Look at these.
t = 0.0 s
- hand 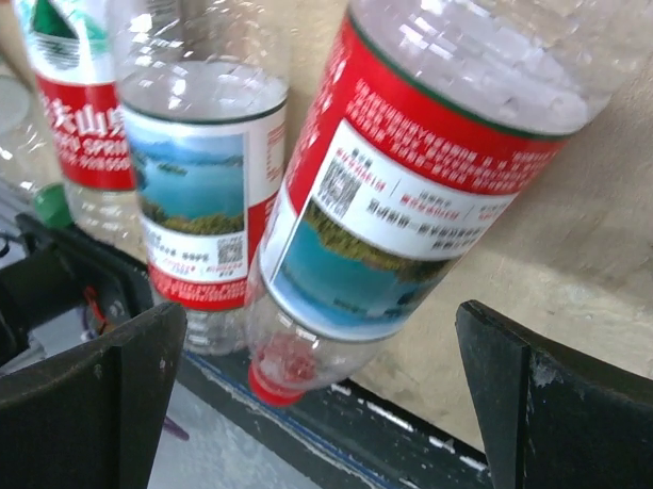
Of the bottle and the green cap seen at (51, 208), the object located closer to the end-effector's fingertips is the bottle.
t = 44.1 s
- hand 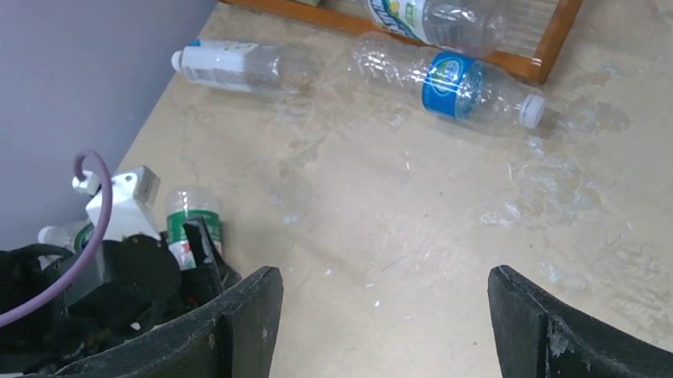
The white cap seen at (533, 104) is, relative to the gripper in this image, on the right.
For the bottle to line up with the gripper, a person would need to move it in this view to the left.
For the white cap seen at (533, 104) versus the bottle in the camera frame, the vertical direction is down.
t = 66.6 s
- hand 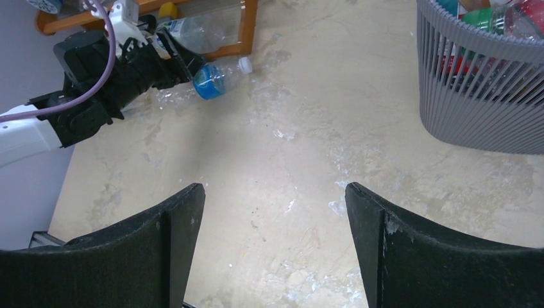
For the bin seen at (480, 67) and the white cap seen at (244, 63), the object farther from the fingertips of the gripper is the white cap.
